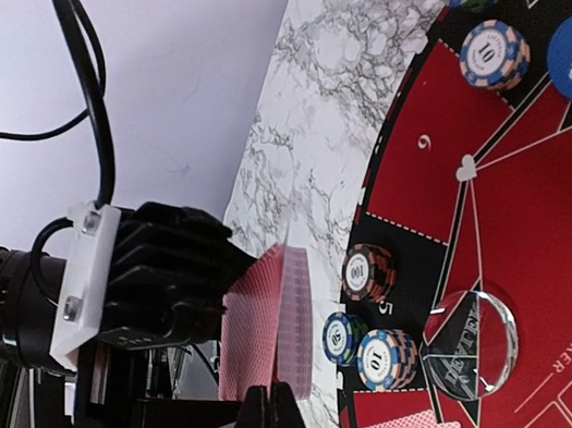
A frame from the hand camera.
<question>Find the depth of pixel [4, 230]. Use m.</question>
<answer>The depth is 0.598m.</answer>
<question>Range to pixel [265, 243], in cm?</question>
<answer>Roughly 47.7cm.</answer>
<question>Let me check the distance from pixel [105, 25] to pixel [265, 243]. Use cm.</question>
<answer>I get 42.2cm.</answer>
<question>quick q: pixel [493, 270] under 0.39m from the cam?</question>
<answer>yes</answer>
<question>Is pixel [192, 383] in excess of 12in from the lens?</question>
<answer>yes</answer>
